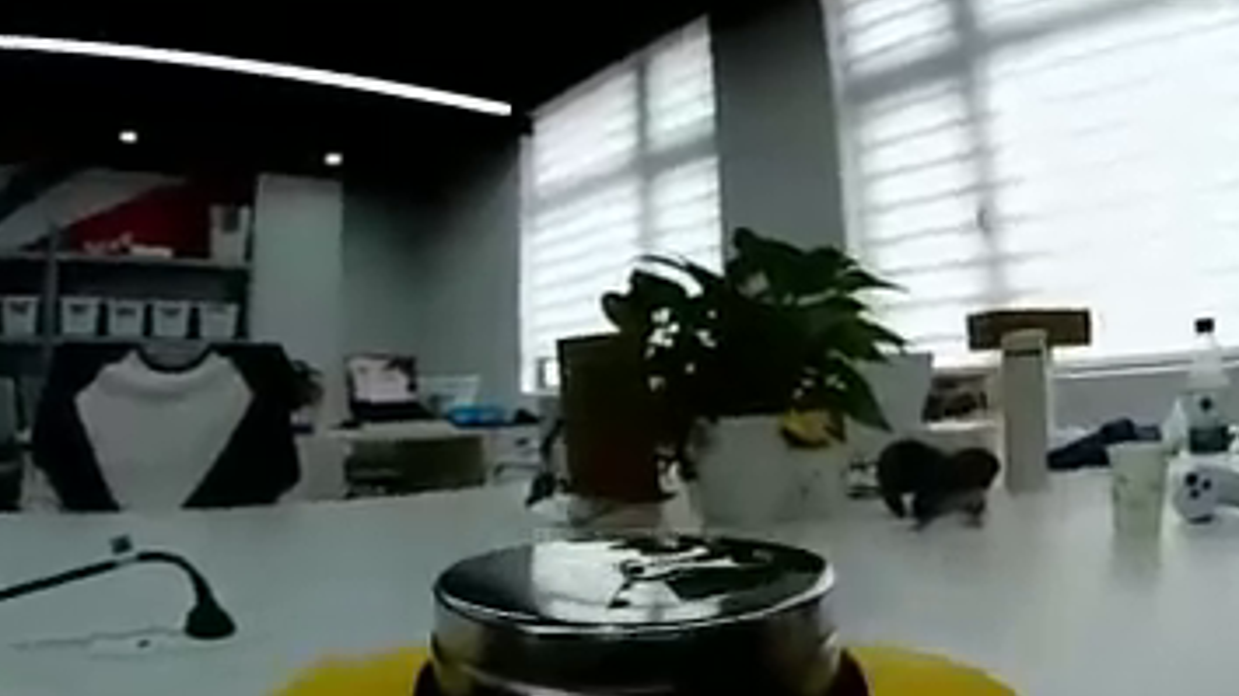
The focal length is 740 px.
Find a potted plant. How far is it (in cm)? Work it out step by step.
Pixel: (750, 348)
Opposite edges: (728, 257), (831, 502)
Size in the image = sqrt((831 - 728)^2 + (502 - 257)^2) = 266 px
Real size: about 34.1 cm
Depth = focal length * real size / size in the image = 740 * 34.1 / 266 = 94.9 cm
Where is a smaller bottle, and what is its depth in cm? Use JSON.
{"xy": [1209, 382], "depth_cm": 78.7}
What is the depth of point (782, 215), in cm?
294.1
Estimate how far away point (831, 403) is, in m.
0.907
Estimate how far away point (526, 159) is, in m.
4.609
